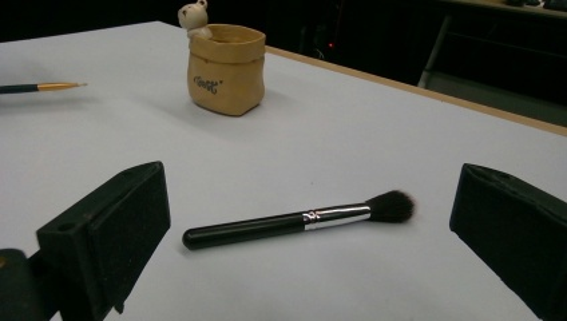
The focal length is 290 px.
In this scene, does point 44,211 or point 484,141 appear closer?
point 44,211

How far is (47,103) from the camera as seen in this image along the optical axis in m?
0.307

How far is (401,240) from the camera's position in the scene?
191 millimetres

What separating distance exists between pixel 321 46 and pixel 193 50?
6.096ft

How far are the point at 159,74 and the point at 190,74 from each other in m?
0.117

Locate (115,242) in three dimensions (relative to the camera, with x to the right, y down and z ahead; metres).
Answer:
(-0.037, 0.018, 0.064)

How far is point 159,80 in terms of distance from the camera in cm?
37.9

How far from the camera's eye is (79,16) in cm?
110.7

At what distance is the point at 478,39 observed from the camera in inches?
52.34

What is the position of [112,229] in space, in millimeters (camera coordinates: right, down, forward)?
(-37, 15, 63)

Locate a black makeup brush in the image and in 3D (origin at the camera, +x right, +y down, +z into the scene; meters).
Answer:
[268,225], at (-0.009, 0.040, 0.179)

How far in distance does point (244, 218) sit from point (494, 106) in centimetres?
167.8

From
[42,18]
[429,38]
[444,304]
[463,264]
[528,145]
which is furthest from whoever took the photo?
[429,38]

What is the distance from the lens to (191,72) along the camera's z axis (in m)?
0.304

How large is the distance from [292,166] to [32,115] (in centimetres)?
26.3

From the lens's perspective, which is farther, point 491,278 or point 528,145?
point 528,145

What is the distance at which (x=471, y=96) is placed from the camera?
1480 mm

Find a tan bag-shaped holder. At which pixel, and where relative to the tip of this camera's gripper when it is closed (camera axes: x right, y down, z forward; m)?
[225,68], offset (-0.064, -0.095, 0.168)

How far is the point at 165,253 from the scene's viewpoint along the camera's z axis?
0.171 metres
